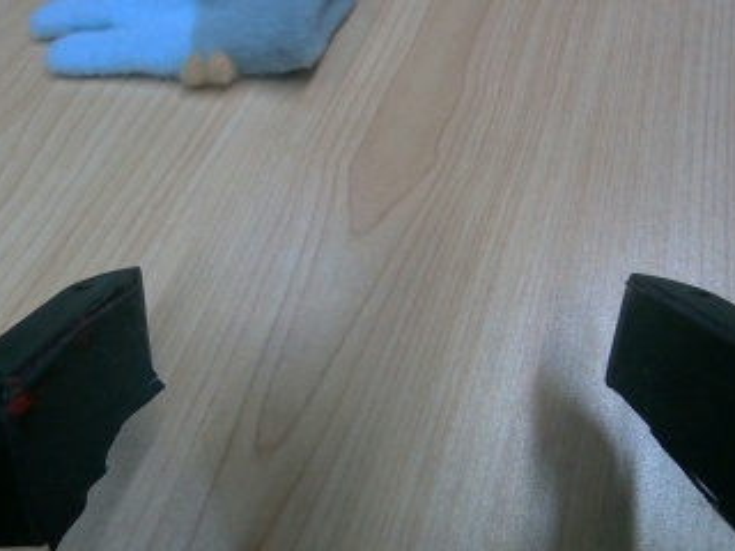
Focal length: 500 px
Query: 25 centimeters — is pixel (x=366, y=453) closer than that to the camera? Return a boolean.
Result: True
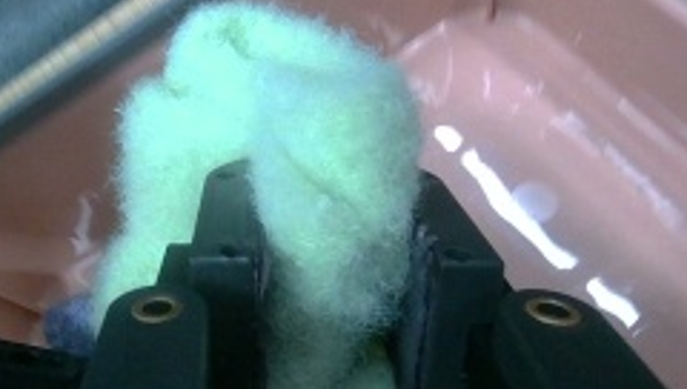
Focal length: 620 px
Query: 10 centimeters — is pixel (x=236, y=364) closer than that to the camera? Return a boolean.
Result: True
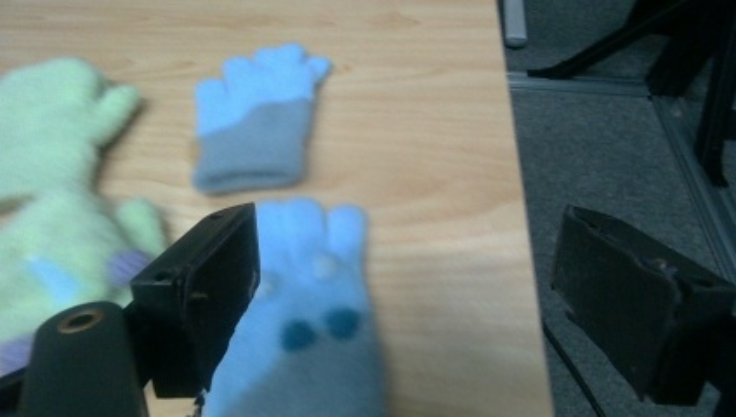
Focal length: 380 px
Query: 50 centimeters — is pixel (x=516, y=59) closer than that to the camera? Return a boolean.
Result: False
